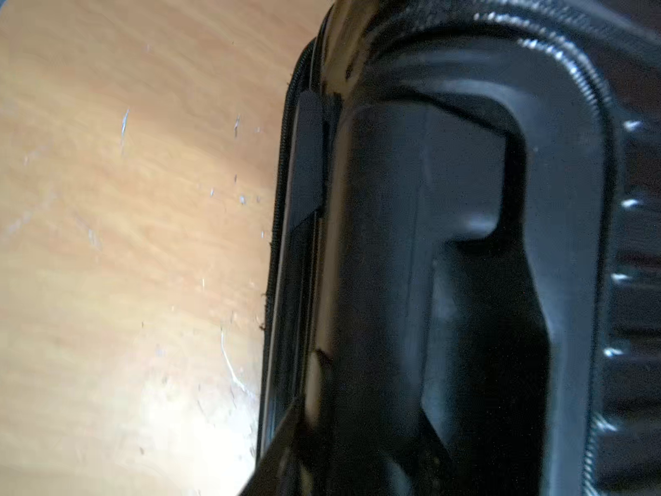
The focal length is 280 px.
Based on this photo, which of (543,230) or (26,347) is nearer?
(543,230)

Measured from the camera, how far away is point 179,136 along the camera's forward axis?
0.787 feet

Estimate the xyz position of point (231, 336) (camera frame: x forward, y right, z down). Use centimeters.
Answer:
(24.9, -8.6, 7.3)

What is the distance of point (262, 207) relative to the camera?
0.256 metres

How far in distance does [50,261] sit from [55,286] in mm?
18

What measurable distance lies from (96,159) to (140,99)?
0.057 m

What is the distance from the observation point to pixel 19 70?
215 millimetres

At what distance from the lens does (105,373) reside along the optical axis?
0.226 m

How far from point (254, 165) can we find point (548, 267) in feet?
0.775

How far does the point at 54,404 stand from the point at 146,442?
7.0 cm

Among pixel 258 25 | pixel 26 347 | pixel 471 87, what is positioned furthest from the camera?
pixel 258 25

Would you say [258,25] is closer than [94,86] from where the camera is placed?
No

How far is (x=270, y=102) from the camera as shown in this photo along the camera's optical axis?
25.8 centimetres

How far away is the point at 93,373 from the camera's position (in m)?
0.224

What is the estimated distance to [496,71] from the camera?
59 mm

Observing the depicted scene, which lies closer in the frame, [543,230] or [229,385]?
[543,230]

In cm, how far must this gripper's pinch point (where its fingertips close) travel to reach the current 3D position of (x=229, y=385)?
19.0

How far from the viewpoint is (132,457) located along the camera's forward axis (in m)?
0.230

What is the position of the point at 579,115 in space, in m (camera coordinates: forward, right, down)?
(0.063, 0.059, -0.030)

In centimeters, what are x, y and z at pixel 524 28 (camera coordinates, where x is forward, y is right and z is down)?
(5.9, 4.3, -4.6)

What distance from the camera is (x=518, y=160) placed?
64 mm

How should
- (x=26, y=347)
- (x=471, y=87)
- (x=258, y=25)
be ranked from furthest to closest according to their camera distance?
(x=258, y=25)
(x=26, y=347)
(x=471, y=87)

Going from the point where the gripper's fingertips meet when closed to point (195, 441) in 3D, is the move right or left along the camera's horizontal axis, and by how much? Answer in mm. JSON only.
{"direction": "left", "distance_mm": 119}

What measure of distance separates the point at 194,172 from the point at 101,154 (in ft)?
0.220

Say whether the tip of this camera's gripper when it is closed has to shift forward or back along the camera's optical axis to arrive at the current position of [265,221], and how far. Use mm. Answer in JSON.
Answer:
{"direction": "forward", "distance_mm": 161}

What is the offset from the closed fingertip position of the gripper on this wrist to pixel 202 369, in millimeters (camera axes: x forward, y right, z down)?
(148, -114, 47)

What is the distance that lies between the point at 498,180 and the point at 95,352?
289 mm
